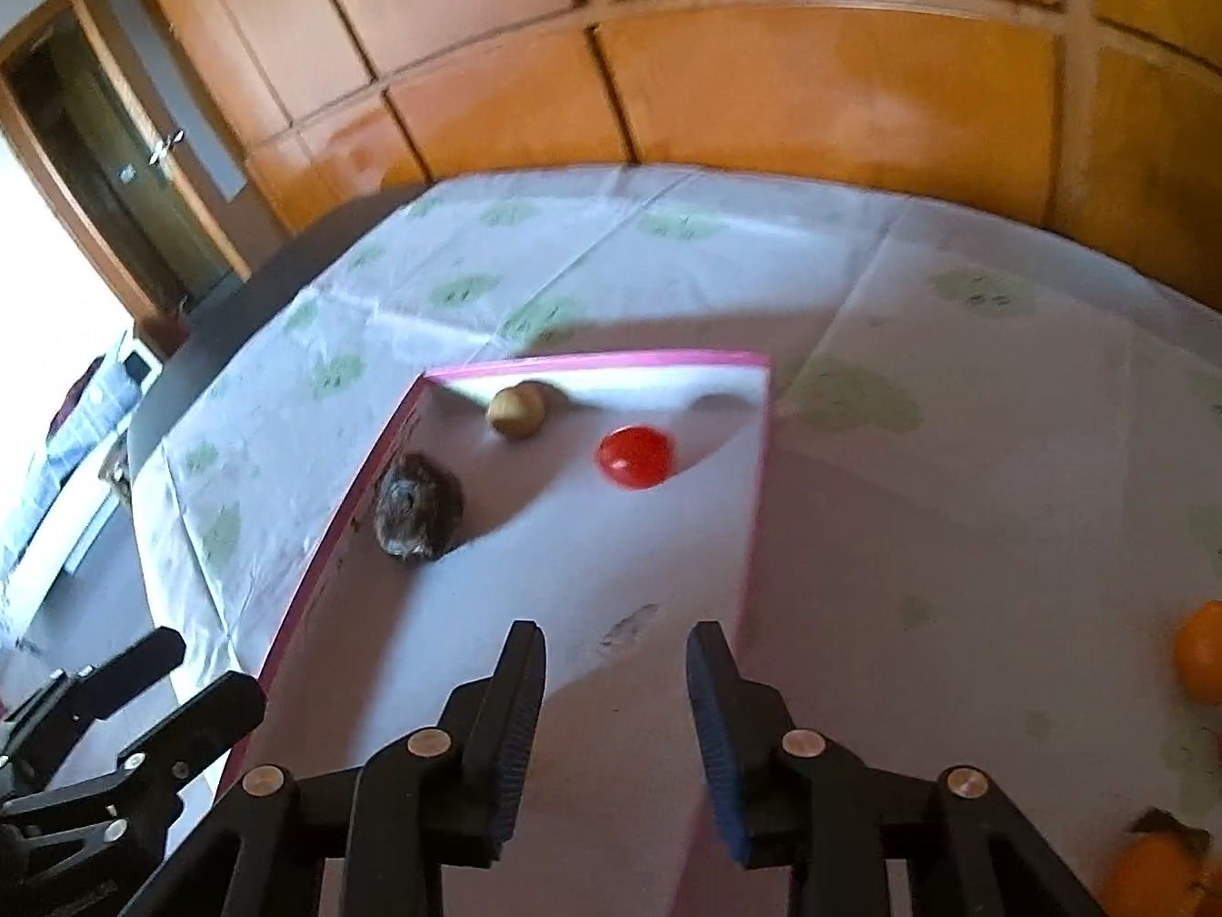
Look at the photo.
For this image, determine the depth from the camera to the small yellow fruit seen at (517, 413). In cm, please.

26.4

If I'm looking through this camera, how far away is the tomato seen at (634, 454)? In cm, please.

22.3

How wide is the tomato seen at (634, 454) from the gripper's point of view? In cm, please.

3.2

